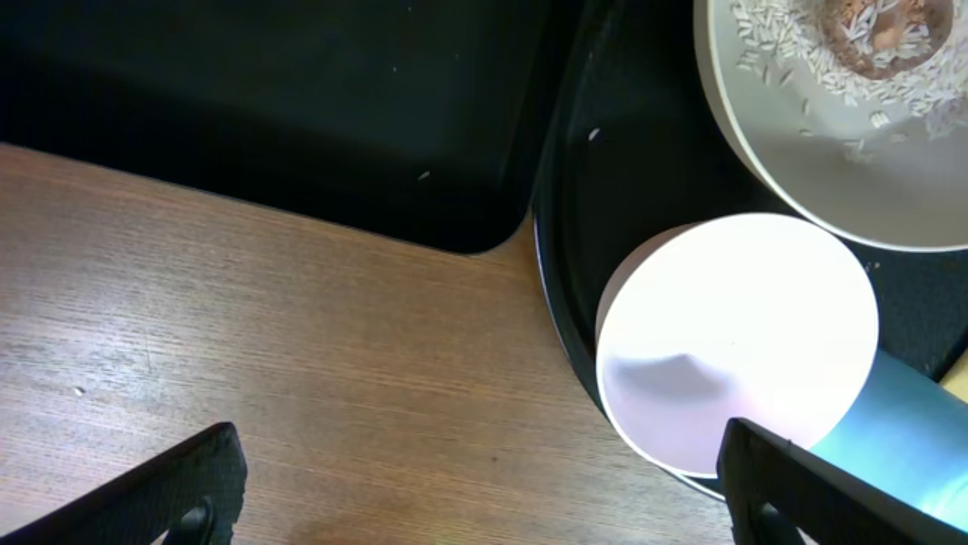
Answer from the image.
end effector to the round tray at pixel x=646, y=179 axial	16.1 cm
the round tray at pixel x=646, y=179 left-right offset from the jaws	right: 7.7 cm
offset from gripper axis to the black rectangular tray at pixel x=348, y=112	left: 6.2 cm, up: 4.0 cm
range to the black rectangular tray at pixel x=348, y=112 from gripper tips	17.7 cm
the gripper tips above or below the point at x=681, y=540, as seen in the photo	above
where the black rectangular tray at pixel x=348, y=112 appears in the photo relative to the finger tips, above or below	above
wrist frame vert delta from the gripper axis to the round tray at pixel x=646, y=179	up: 0.9 cm
